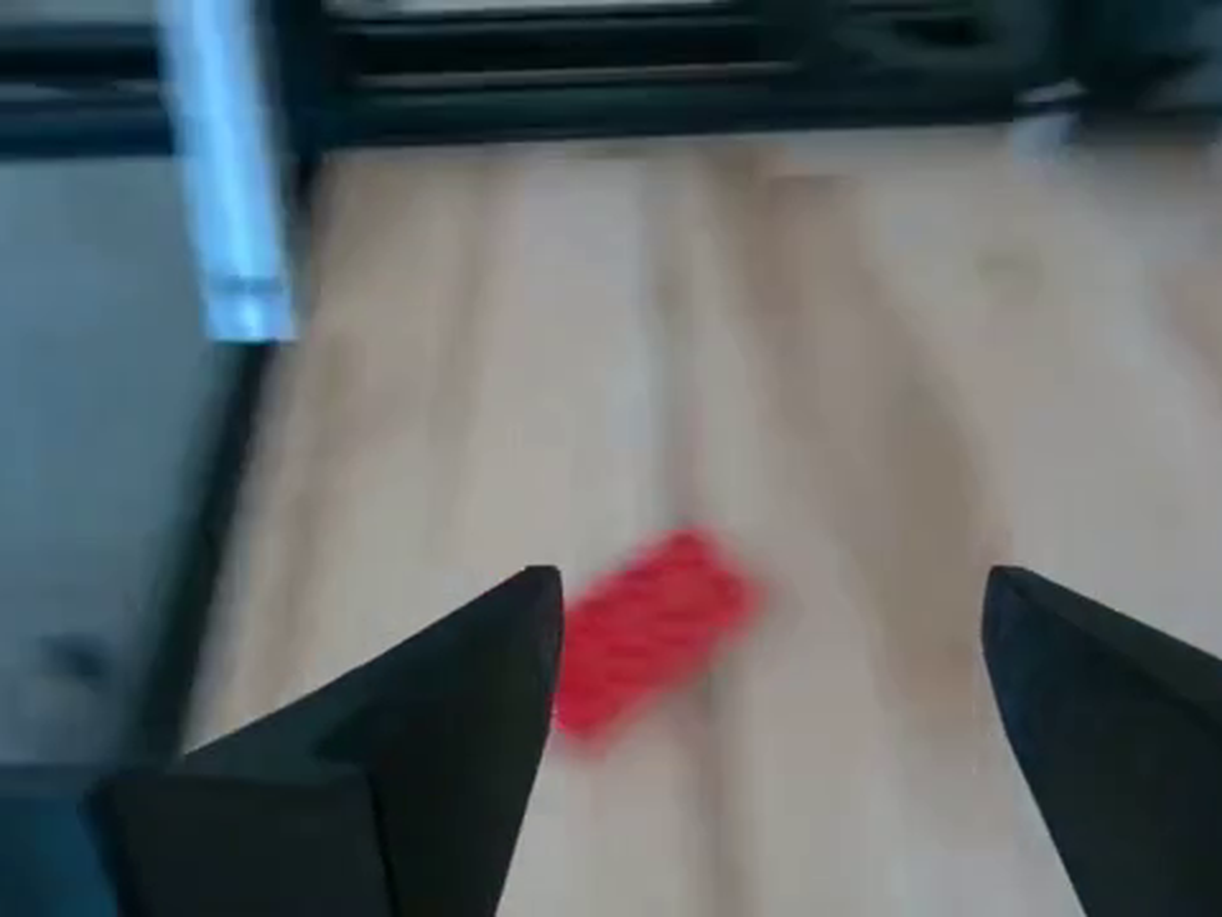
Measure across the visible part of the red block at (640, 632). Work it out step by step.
Physical size ≈ 3.4 cm
Opposite edges: (605, 576), (673, 684)
Apparent size = √((673 − 605)² + (684 − 576)²) = 128 px
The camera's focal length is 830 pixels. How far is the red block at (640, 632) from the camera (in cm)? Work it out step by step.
Depth = focal length × physical size / apparent size = 830 × 3.4 / 128 = 22.0 cm
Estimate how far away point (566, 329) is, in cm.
28.0
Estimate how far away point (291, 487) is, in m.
0.25
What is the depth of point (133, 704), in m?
0.21
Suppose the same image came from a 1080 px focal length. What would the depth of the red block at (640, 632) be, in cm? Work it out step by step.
Depth = focal length × physical size / apparent size = 1080 × 3.4 / 128 = 28.7 cm
